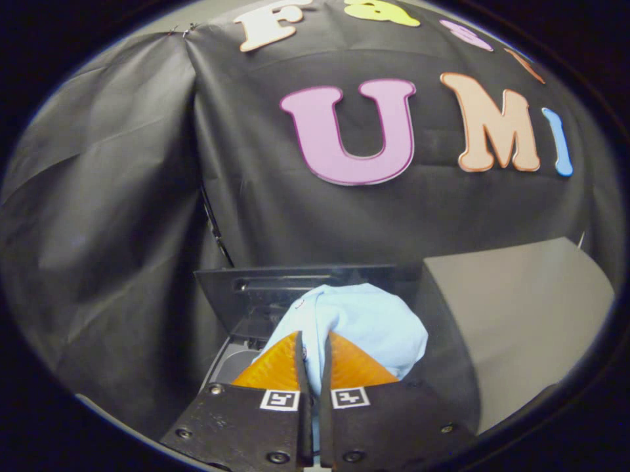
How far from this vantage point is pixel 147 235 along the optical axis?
1.189 ft

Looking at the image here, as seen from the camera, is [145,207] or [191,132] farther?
[191,132]

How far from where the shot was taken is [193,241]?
48.9 centimetres

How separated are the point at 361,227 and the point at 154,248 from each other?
0.504m

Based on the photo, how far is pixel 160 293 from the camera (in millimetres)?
382

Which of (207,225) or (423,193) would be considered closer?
(423,193)

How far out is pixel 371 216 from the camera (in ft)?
1.720

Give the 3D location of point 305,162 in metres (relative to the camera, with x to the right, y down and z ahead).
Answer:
(-0.023, -0.206, 0.500)

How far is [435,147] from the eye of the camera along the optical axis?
39.5 cm

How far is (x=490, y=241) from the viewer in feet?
1.520

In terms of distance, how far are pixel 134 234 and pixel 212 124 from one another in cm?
34.9

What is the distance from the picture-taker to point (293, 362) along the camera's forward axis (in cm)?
9.1

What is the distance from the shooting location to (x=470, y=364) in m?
0.117

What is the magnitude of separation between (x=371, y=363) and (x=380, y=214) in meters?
0.469

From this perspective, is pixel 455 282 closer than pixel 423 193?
Yes

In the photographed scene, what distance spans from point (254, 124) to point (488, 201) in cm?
64.3

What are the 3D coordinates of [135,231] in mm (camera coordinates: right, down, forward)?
(-375, -16, 333)

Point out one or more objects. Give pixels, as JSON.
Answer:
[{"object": "dark cable", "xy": [214, 225]}, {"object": "light blue garment", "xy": [359, 321]}, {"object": "grey flat panel", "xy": [521, 315]}]
